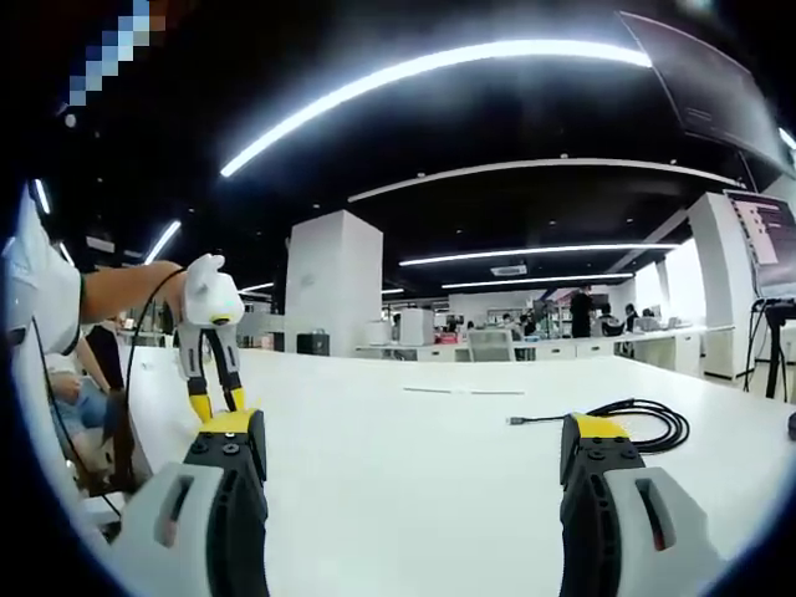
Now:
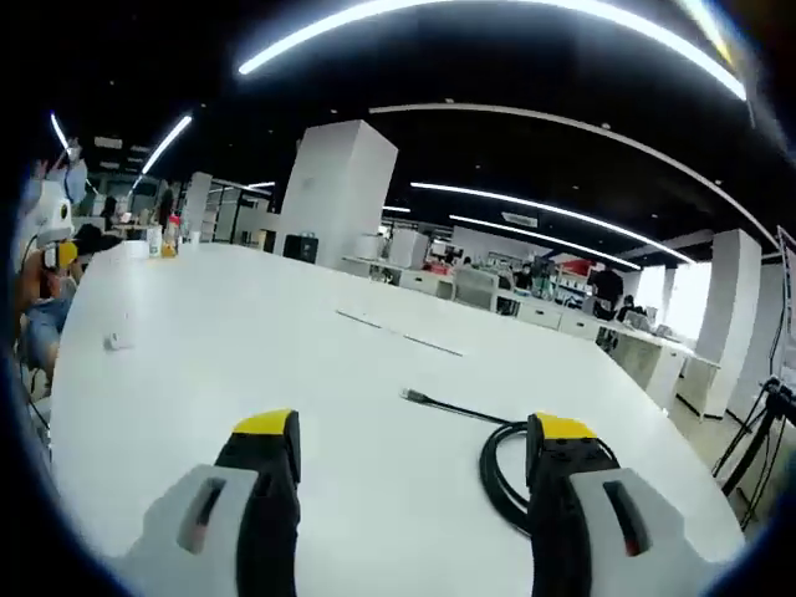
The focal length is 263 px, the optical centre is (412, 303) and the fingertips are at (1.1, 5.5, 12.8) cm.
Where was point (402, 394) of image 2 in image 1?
[506, 422]
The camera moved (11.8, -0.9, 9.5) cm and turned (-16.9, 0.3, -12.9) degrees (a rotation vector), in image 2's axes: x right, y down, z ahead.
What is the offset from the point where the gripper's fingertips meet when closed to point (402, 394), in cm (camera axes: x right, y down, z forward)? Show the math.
In image 1: (506, 422)
Lens distortion: too large to triangulate
Depth ~ 29.5 cm
Right of the camera ~ -1.2 cm
Down from the camera ~ 10.8 cm
Offset = (right, down, depth) - fingertips = (-1.2, 10.8, 29.5) - (1.1, 5.5, 12.8) = (-2.3, 5.3, 16.7) cm
Would closing now pinch that exact spot? no
